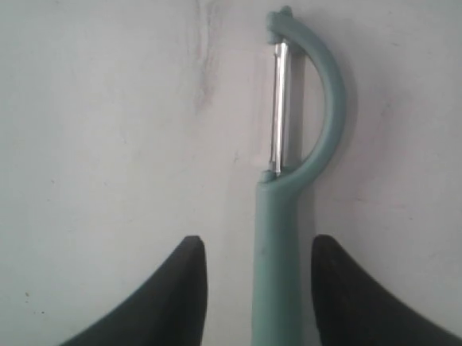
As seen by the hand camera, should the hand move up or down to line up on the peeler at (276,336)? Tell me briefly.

Down, in the image.

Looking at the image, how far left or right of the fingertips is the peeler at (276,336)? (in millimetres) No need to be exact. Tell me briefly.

Around 8 mm to the right.

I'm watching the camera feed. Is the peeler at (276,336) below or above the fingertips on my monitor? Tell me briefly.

The peeler at (276,336) appears below the fingertips in the image.

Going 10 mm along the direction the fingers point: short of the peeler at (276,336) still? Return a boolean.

true

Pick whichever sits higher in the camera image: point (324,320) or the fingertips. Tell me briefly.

The fingertips are higher in the camera image.

